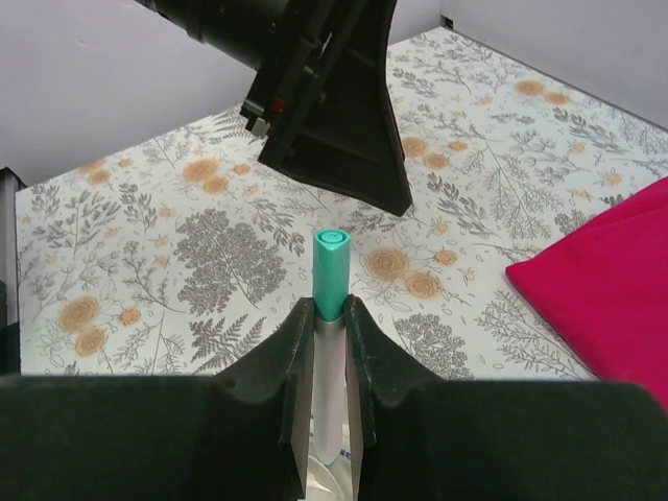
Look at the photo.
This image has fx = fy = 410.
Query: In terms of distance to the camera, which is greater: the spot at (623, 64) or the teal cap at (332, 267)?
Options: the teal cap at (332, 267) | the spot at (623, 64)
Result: the spot at (623, 64)
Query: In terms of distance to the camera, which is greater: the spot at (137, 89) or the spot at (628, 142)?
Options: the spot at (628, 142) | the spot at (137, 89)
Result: the spot at (137, 89)
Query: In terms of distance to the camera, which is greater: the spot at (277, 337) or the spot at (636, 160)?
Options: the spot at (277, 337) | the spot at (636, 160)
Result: the spot at (636, 160)
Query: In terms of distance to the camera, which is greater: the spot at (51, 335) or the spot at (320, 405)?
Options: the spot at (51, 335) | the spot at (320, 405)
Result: the spot at (51, 335)
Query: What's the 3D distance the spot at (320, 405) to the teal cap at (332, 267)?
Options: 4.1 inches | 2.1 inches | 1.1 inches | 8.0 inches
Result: 2.1 inches
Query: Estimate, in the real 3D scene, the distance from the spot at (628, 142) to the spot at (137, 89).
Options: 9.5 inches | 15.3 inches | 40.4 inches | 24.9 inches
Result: 24.9 inches
